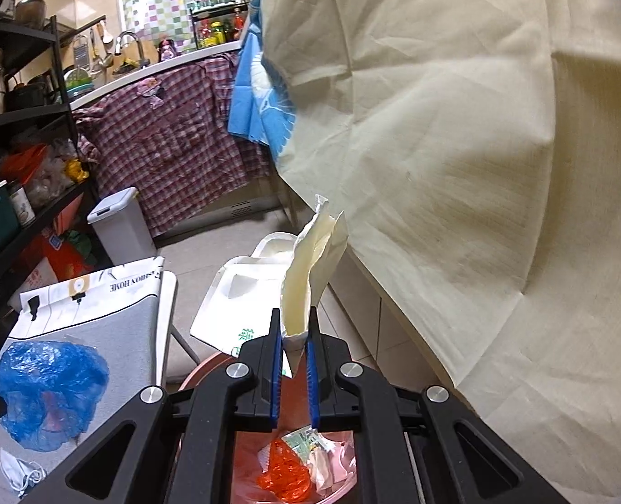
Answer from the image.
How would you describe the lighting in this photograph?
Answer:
Fairly even indoor lighting
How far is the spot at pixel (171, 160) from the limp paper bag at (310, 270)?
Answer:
1183 mm
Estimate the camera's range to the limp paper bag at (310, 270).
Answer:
115 mm
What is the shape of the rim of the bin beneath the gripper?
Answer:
Round
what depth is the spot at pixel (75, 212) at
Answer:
855 mm
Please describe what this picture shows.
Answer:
A black two-fingered gripper holds a crumpled white and cream item above a reddish bin containing rubbish, in a room with a cluttered shelf, a checked cloth and a large beige sheet.
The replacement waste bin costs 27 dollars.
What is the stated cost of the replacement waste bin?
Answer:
27 dollars
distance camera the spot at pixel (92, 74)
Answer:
1050 mm
